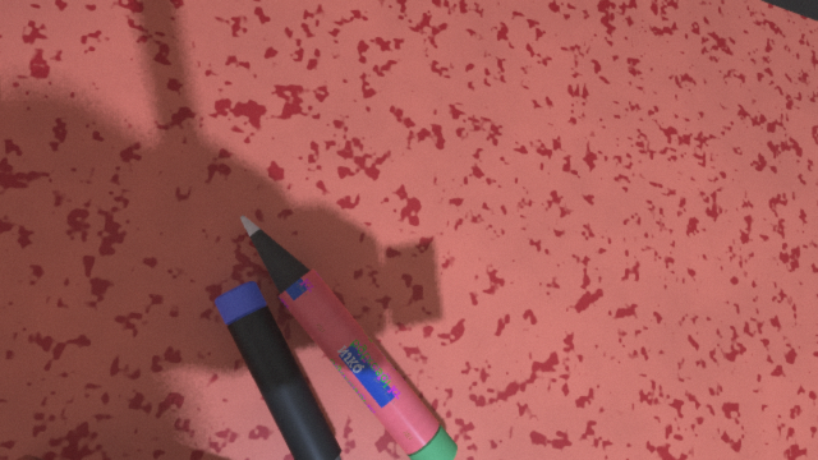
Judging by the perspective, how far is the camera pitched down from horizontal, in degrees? 71
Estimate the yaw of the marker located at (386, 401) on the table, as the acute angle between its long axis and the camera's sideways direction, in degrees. 49
